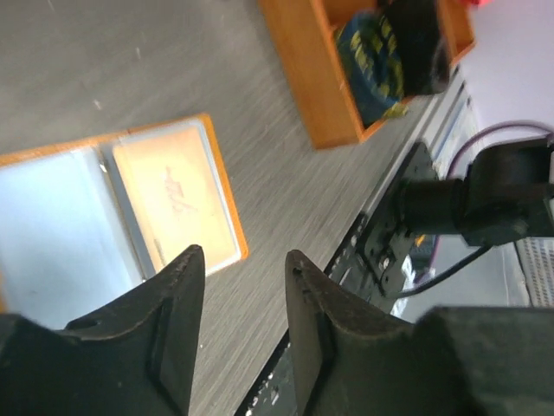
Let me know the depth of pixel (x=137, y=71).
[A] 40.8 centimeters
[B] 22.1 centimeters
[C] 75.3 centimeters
B
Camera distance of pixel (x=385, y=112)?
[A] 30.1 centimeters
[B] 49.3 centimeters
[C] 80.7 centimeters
A
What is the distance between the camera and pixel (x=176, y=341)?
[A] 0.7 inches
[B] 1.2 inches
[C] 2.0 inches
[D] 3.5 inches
D
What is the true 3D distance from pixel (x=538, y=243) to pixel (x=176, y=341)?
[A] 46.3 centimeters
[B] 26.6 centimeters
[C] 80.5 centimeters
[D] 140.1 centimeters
C
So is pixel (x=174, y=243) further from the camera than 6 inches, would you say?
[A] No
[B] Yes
B
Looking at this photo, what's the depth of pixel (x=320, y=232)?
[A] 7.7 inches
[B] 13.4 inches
B
